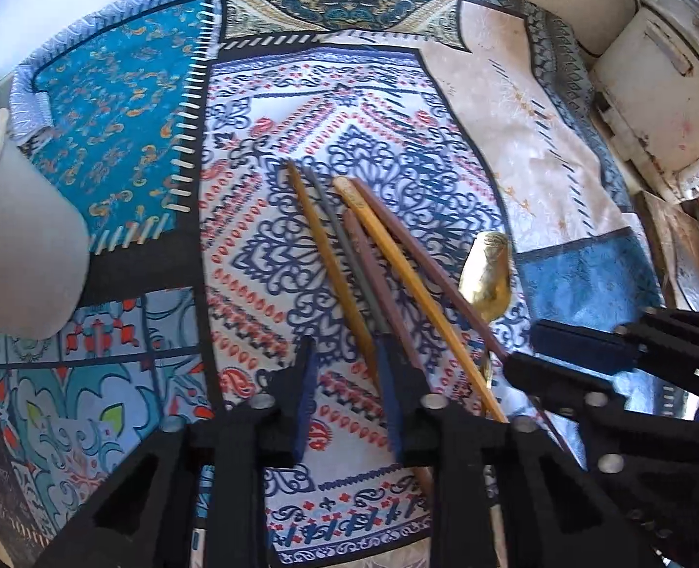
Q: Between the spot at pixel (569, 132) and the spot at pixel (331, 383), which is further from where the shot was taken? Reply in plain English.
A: The farther one is the spot at pixel (569, 132).
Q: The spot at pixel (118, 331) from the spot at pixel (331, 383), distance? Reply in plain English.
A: About 10.8 centimetres, straight-line.
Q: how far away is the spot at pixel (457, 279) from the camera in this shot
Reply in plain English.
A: 15.0 centimetres or so.
